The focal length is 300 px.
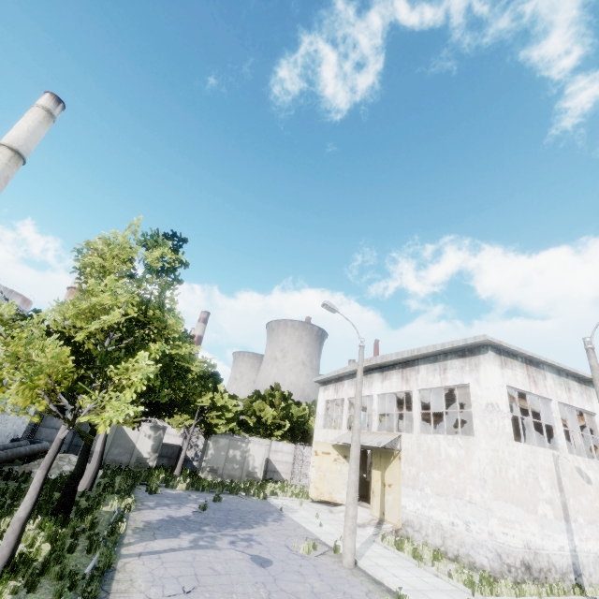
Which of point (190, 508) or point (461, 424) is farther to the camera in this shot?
point (461, 424)

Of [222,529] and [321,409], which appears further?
[321,409]

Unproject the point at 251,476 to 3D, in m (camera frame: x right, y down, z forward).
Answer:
(-4.22, 15.54, 26.23)

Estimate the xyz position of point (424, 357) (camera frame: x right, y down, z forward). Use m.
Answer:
(8.13, 3.81, 19.48)

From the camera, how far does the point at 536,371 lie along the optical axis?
16.5m

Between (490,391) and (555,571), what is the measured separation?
7.21 m

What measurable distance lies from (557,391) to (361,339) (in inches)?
465

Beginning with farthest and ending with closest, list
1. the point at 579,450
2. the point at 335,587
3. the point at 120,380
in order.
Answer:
the point at 579,450
the point at 335,587
the point at 120,380

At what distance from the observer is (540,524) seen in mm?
12914

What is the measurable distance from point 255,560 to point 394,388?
44.7 ft

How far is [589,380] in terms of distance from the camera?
18.2 meters

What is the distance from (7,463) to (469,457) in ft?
88.0

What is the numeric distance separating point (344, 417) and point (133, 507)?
16.2 m

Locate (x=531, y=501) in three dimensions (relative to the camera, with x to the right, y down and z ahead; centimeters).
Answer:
(1017, 885, 1315)

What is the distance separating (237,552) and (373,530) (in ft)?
32.1

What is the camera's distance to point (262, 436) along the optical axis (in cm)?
3238

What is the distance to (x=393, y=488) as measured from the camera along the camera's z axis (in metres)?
18.3

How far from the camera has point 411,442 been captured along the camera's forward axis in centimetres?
1816

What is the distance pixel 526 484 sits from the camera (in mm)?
13375

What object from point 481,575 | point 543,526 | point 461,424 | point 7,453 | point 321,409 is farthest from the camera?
point 461,424

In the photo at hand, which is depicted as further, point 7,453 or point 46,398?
point 7,453

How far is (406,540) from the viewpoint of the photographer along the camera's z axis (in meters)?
15.4

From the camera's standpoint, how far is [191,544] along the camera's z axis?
10.8 metres
